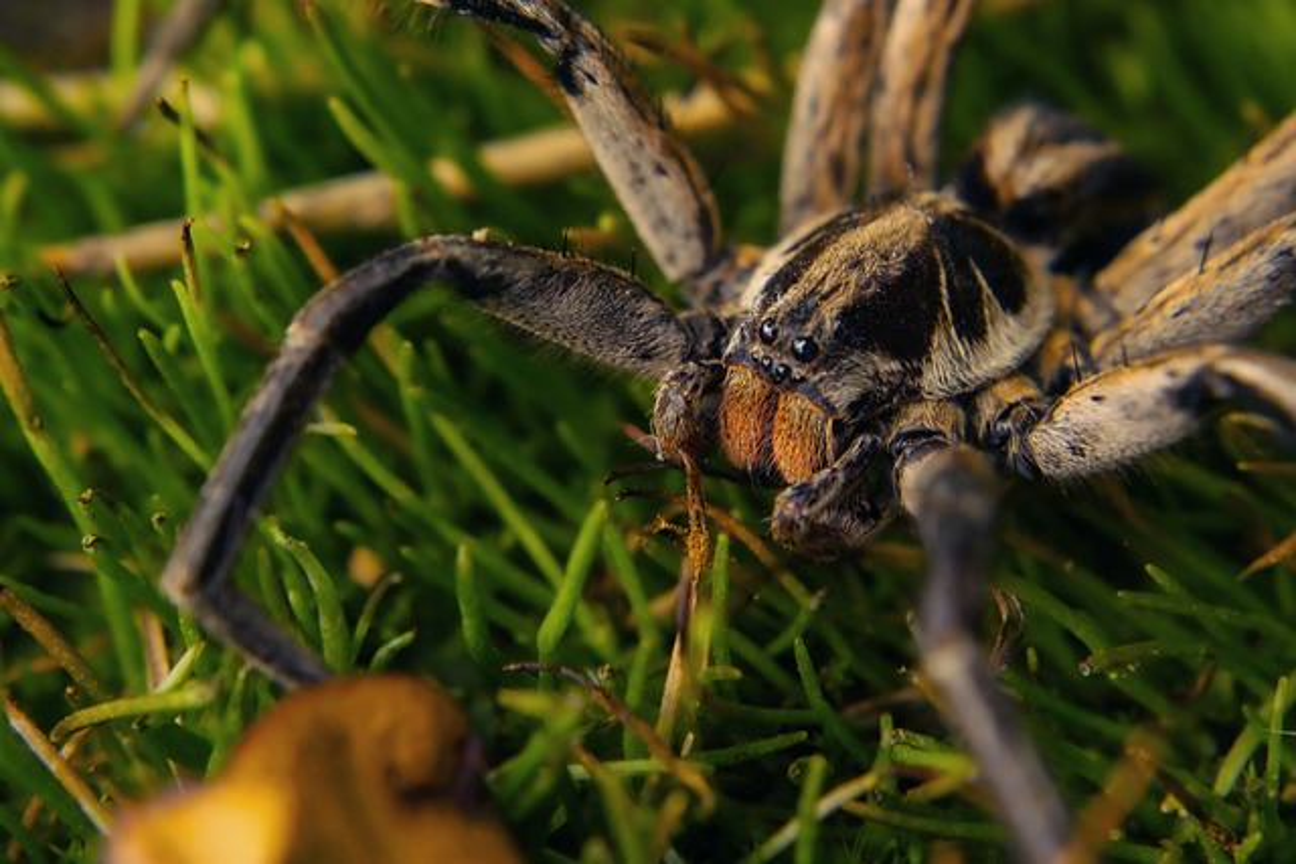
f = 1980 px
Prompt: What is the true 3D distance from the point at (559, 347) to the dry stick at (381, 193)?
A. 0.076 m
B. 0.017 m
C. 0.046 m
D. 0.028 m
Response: B

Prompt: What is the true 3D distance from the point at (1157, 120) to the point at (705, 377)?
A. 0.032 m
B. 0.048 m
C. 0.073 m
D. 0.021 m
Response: A

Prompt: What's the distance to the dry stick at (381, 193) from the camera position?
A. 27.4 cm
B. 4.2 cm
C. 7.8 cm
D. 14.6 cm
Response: C

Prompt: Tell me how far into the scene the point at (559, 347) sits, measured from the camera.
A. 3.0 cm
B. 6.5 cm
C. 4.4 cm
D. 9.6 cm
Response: B

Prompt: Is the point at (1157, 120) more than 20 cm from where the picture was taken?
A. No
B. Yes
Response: A

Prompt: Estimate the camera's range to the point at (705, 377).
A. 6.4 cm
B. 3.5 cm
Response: A

